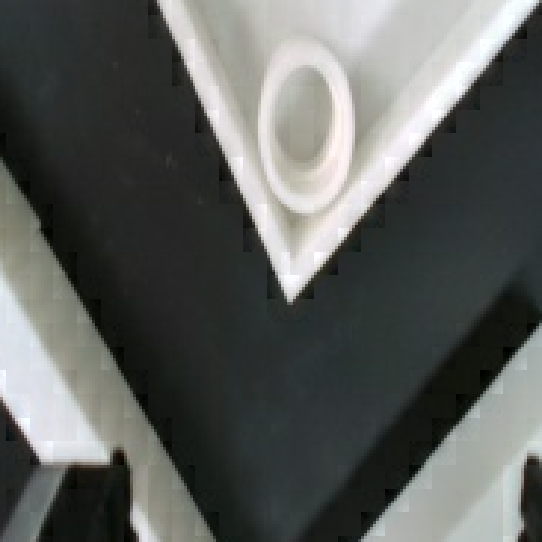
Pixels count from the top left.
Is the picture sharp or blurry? It is rather blurry, with blocky compression marks along some edges.
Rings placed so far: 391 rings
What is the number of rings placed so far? So far, 391 rings have been placed.
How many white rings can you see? One white ring.
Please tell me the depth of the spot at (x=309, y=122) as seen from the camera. 7.1 inches
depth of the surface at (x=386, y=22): 6.8 inches
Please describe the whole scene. A white ring sits in the corner of a white tray-like piece with raised edges, which points down over a dark surface. Pale borders run diagonally along the lower left and lower right. Dark parts that look like gripper fingers show at the bottom corners.
